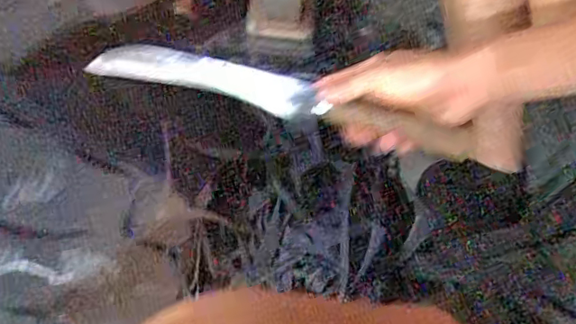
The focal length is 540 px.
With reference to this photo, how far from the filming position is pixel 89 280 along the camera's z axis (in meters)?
0.57

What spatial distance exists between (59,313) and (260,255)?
0.22 metres

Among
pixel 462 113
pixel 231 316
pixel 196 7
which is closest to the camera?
pixel 231 316

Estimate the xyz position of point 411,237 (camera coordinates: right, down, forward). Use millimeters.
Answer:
(128, 78, 559)

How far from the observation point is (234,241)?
60.1cm

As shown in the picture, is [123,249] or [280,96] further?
[123,249]

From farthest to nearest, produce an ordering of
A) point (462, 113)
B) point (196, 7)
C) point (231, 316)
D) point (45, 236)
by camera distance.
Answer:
point (196, 7), point (45, 236), point (462, 113), point (231, 316)

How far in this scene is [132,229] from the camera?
583 mm

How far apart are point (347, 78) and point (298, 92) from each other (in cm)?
4.7

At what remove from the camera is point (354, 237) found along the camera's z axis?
1.930 ft

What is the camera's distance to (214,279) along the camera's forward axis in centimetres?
59.3

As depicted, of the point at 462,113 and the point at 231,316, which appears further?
the point at 462,113

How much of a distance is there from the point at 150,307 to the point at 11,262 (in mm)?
152

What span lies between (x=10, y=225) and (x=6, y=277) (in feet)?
0.18

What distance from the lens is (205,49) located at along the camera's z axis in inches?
27.80

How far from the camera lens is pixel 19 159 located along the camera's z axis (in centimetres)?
56.1

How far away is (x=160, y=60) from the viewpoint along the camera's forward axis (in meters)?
0.49

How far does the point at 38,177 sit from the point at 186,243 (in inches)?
6.78

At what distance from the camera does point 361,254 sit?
0.58 metres

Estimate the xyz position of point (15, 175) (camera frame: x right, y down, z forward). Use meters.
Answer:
(-0.288, 0.014, 0.562)

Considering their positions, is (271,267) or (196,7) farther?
(196,7)

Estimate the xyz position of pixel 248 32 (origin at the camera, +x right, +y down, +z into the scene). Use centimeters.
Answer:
(-5.3, -17.4, 71.5)

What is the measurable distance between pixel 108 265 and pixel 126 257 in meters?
0.02
